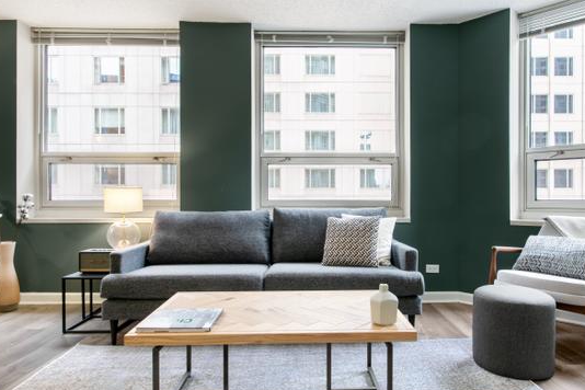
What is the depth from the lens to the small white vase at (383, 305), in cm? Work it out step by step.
Opposite edges: (383, 283), (383, 326)
Real size parallel to the image plane ≈ 18.5 cm
Size in the image = 326 - 283 = 43 px
Focal length ≈ 400 px
Depth = focal length * real size / size in the image = 400 * 18.5 / 43 = 172.1 cm
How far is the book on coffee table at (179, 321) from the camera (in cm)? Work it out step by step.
Opposite edges: (140, 322), (217, 320)
Real size parallel to the image plane ≈ 33.3 cm
Size in the image = sqrt((217 - 140)^2 + (322 - 320)^2) = 77 px
Depth = focal length * real size / size in the image = 400 * 33.3 / 77 = 173.0 cm
